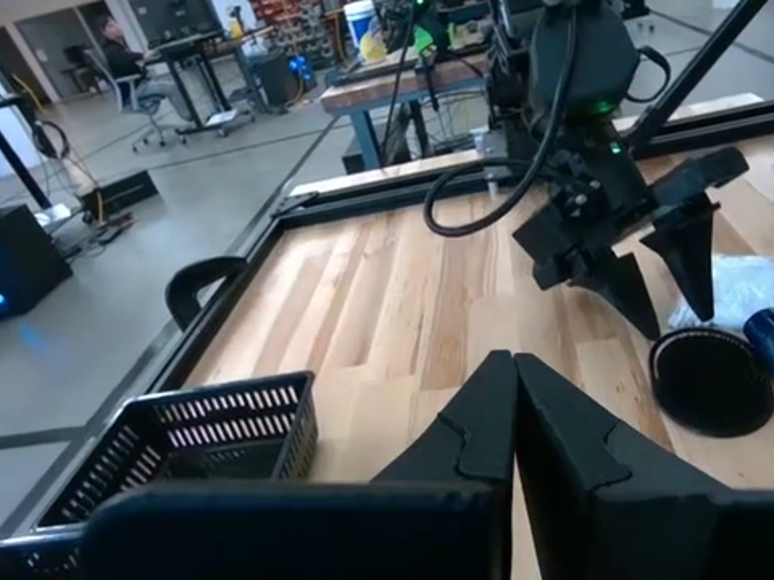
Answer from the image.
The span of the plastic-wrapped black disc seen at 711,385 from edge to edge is 0.074 m.
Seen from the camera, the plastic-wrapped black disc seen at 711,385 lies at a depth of 0.350 m.
